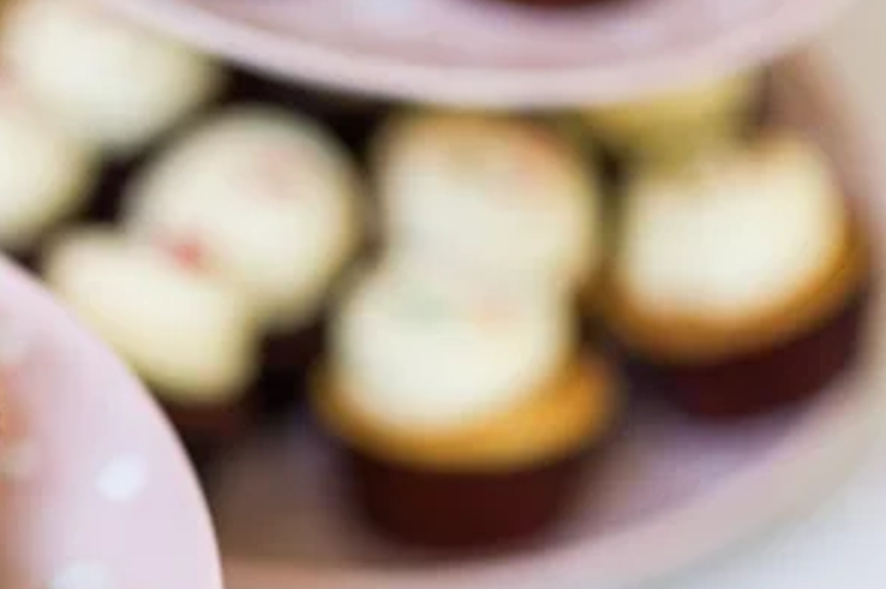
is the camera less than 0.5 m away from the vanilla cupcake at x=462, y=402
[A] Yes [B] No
B
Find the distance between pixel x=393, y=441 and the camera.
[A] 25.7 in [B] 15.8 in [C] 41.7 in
A
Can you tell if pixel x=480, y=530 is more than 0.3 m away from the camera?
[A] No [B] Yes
B
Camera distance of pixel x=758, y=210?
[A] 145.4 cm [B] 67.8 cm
B
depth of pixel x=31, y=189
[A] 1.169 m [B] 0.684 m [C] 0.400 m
B
